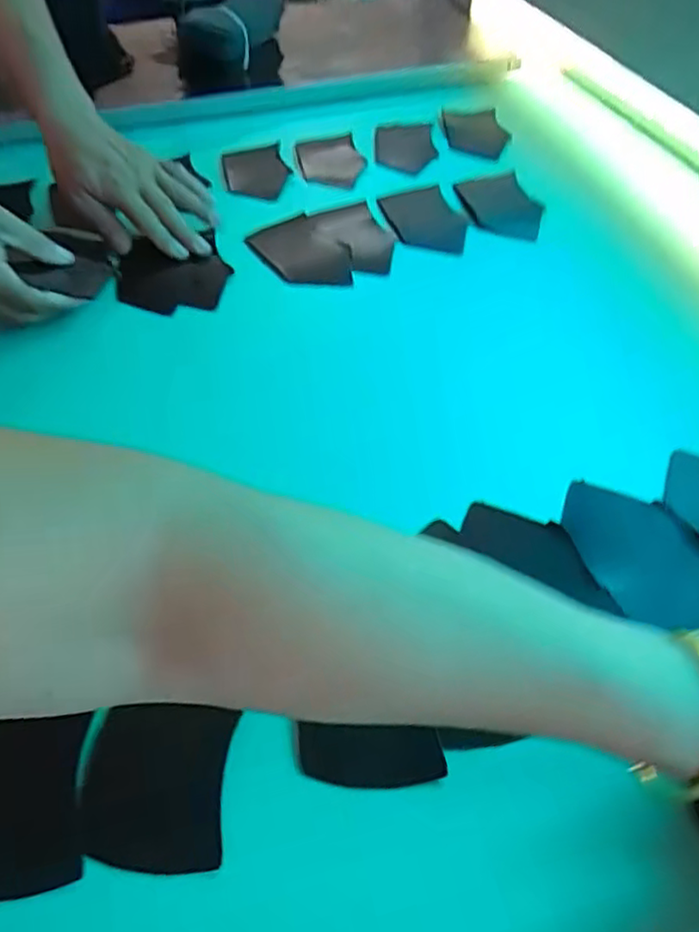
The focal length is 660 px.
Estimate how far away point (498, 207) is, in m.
0.708
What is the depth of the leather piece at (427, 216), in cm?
69.4
